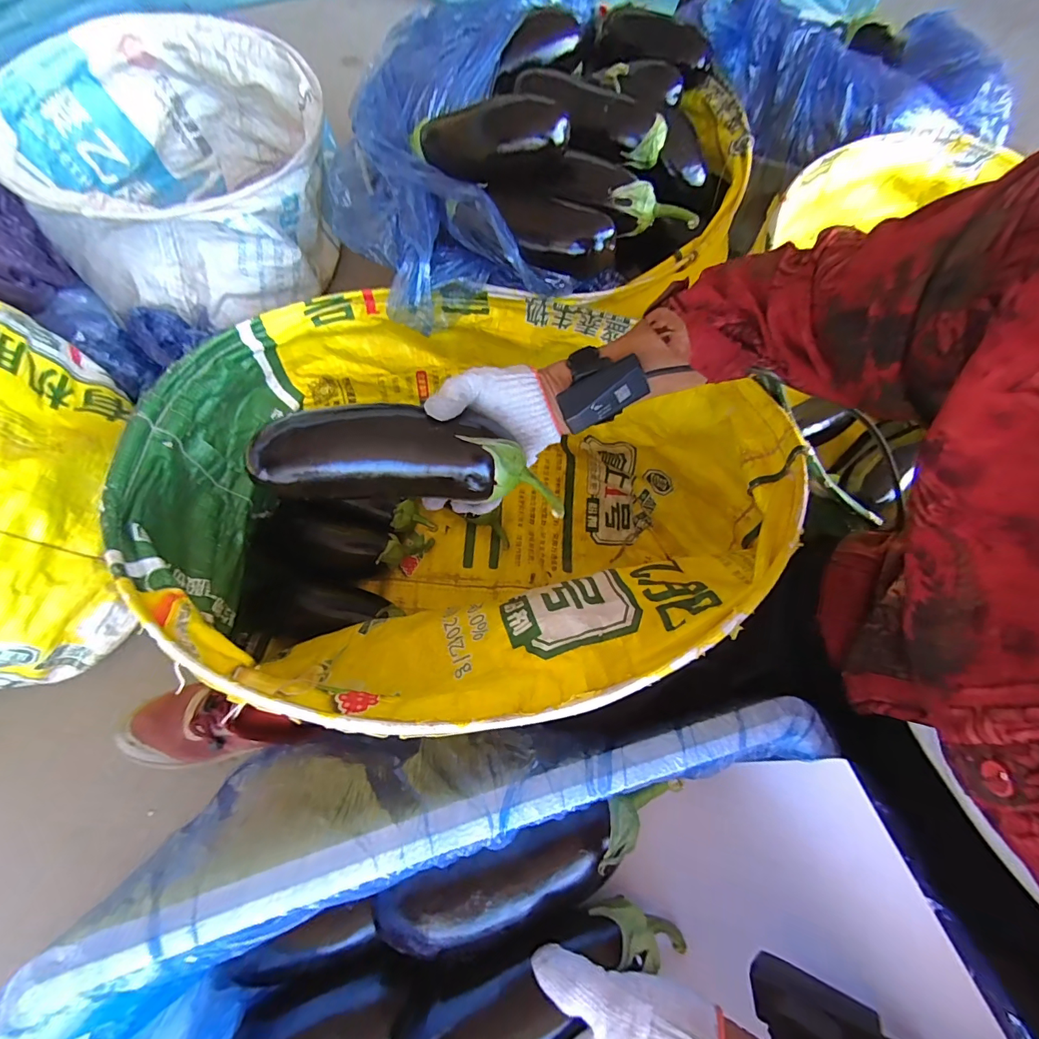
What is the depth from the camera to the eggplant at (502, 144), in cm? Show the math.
Opposite edges: (426, 163), (568, 115)
Real size parallel to the image plane ≈ 16.8 cm
Size in the image = √((568 − 426)² + (163 − 115)²) = 150 px
Focal length ≈ 440 px
Distance = focal length × real size / size in the image = 440 × 16.8 / 150 = 49.3 cm
